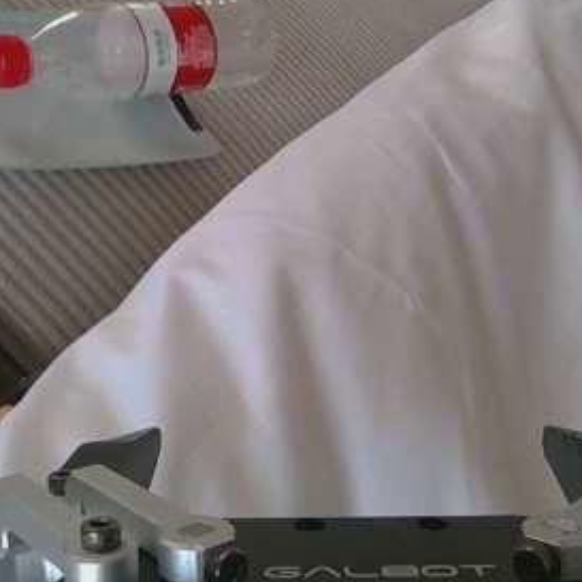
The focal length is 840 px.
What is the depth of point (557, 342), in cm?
36.0
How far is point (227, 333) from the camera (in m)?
0.280
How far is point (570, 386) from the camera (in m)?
0.347
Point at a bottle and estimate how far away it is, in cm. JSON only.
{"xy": [114, 50], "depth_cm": 54.6}
